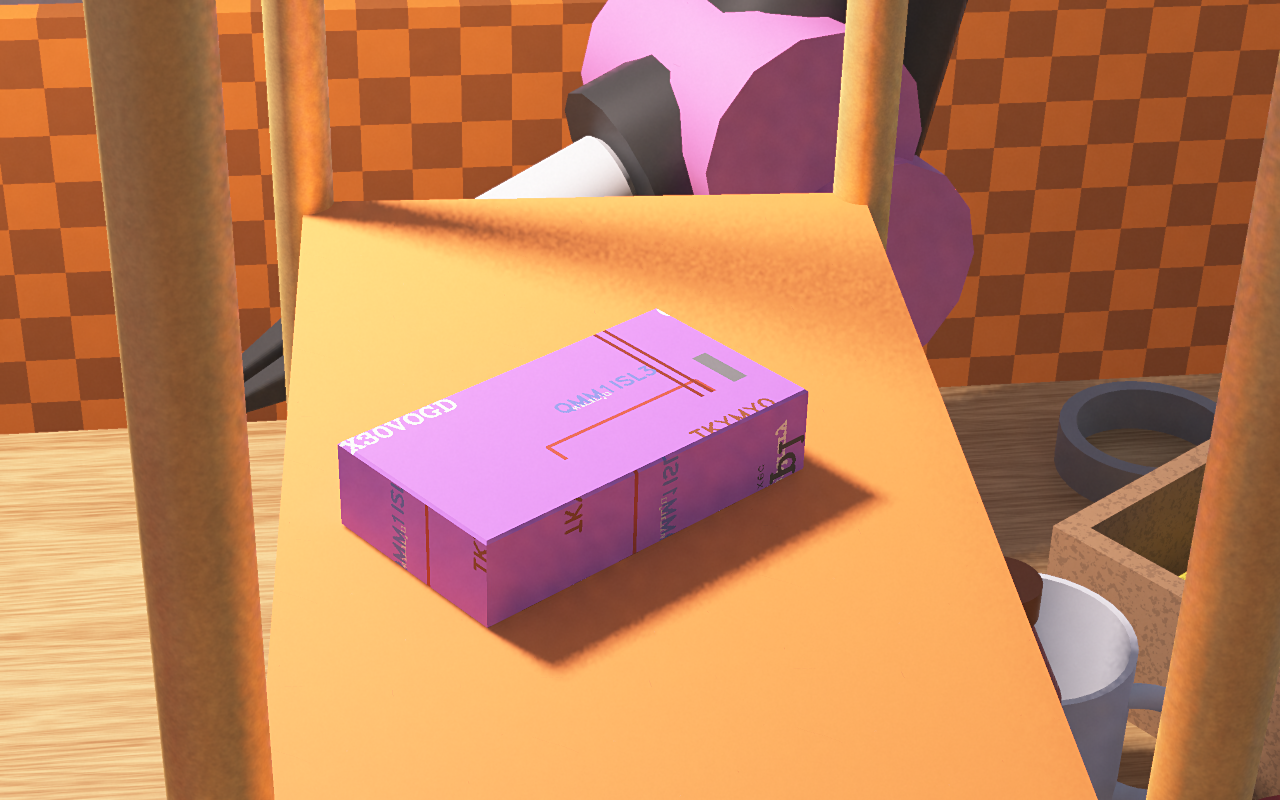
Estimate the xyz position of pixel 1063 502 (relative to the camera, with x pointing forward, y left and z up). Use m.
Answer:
(1.161, -0.212, -0.051)

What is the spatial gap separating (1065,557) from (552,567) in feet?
1.50

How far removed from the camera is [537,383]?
2.133ft

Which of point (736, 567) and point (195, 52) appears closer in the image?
point (195, 52)

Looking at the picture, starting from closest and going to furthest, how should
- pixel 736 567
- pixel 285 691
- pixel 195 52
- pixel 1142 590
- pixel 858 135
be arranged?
pixel 195 52
pixel 285 691
pixel 736 567
pixel 858 135
pixel 1142 590

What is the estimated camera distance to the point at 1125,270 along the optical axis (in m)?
1.41

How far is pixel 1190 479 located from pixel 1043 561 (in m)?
0.10

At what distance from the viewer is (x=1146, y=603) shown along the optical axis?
3.220 ft

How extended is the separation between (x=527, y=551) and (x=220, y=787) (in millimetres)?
170

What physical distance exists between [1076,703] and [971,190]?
53.8cm

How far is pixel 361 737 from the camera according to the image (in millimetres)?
559

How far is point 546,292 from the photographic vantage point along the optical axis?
2.471ft

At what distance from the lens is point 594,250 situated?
77.9cm

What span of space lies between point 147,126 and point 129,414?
0.188 ft

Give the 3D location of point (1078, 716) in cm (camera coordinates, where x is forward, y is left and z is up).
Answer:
(88.5, -16.7, -12.1)

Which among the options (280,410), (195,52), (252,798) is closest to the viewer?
(195,52)

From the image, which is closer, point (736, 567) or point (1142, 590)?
point (736, 567)

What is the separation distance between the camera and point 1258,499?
1.389 ft

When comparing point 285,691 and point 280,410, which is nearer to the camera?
point 285,691

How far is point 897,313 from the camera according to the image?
747 mm

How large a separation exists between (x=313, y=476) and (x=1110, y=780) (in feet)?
1.33

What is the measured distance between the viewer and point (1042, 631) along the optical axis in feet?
3.16

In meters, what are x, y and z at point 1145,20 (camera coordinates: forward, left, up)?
(1.321, -0.288, 0.216)
